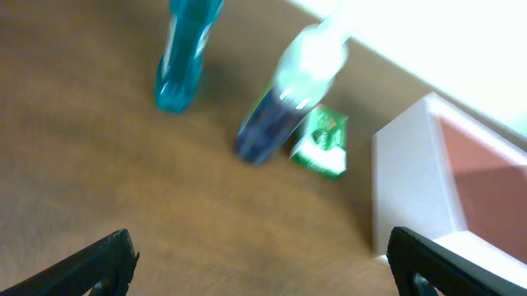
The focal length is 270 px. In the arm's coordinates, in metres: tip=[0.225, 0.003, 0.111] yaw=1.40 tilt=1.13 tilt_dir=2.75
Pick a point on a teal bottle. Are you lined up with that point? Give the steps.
Teal bottle: pixel (194, 13)
Spot straight below the gripper: (187, 290)
Error right in the image ≈ -0.046 m (as if seen from straight overhead; perspective puts the point's pixel right of the landing spot)
Error up in the image ≈ 0.153 m
Image right, in the arm's axes = (cos(yaw), sin(yaw)) = (cos(1.40), sin(1.40)) = (0.170, 0.985)
Image up, in the arm's axes = (-sin(yaw), cos(yaw)) = (-0.985, 0.170)
Move = error right × image right + error up × image up = -0.046 × (0.170, 0.985) + 0.153 × (-0.985, 0.170) = (-0.159, -0.019) m
Target = tip + move = (0.225, 0.003) + (-0.159, -0.019) = (0.066, -0.016) m
Length of the move = √((-0.159)² + (-0.019)²) = 0.160 m
Lined up (within 0.02 m)? 0.160 ≥ 0.02, so no
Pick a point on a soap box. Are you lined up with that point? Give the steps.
Soap box: pixel (319, 149)
Spot straight below the gripper: (187, 290)
Error right in the image ≈ 0.109 m
Error up in the image ≈ 0.140 m
Image right, in the arm's axes = (cos(yaw), sin(yaw)) = (cos(1.40), sin(1.40)) = (0.170, 0.985)
Image up, in the arm's axes = (-sin(yaw), cos(yaw)) = (-0.985, 0.170)
Move = error right × image right + error up × image up = 0.109 × (0.170, 0.985) + 0.140 × (-0.985, 0.170) = (-0.119, 0.131) m
Target = tip + move = (0.225, 0.003) + (-0.119, 0.131) = (0.106, 0.134) m
Length of the move = √((-0.119)² + 0.131²) = 0.177 m
Lined up (within 0.02 m)? 0.177 ≥ 0.02, so no
